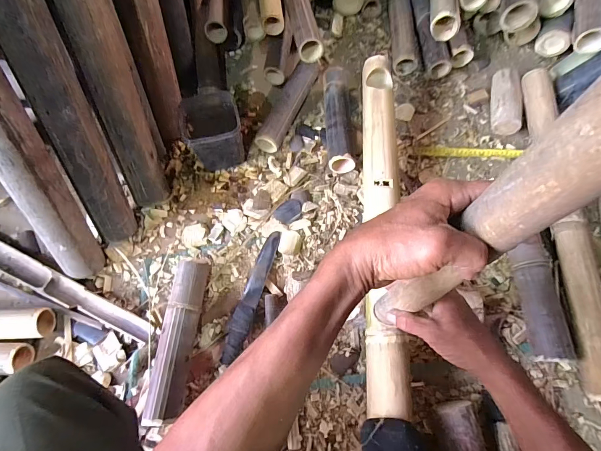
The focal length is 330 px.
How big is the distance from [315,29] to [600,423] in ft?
2.743

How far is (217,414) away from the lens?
225 millimetres

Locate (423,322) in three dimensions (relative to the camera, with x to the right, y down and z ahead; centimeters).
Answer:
(15.1, 11.9, 40.9)

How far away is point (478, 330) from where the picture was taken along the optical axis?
385mm

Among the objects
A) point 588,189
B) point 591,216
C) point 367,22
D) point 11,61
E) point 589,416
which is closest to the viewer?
point 588,189

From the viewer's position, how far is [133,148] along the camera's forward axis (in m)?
0.594

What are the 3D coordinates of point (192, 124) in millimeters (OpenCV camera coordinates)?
(-216, -202, 665)

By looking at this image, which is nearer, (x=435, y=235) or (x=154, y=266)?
(x=435, y=235)

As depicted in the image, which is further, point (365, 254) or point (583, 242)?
point (583, 242)

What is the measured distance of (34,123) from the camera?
484 millimetres

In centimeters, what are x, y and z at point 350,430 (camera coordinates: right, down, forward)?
(8.1, 33.1, 53.8)

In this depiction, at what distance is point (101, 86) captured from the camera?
52.0 cm

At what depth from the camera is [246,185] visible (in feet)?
2.381

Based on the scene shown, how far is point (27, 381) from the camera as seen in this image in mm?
344

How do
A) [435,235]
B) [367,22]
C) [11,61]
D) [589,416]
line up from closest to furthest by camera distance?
[435,235], [11,61], [589,416], [367,22]

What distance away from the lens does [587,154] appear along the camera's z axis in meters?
0.156

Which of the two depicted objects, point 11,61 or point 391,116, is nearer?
point 11,61

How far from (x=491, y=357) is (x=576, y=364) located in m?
0.342

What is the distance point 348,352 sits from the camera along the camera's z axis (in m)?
0.579

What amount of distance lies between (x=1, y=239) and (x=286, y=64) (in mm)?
681

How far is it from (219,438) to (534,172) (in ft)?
0.820

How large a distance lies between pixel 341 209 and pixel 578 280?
428mm

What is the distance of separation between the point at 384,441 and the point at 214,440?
0.310 meters
